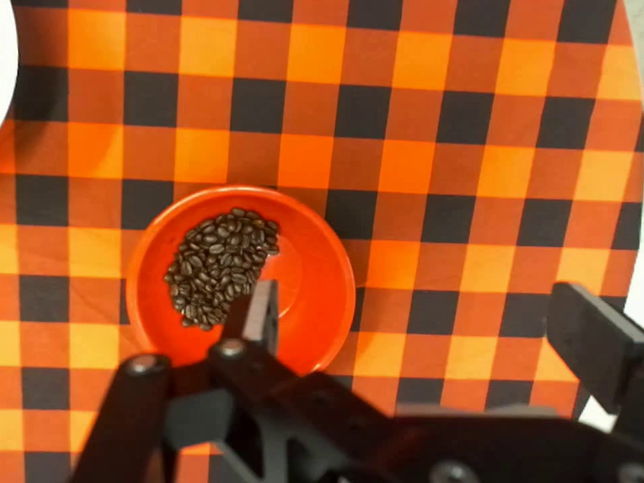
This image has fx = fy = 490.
Could you estimate how far the spot at (343, 459) is from the camera? Round it. Write numbers in words.

Three inches

From this vantage point, how far off is the spot at (20, 396)? Round it. Write numbers in words.

Sixteen inches

Of the spot at (131, 29) and the spot at (338, 428), which lies nearer to the camera?

The spot at (338, 428)

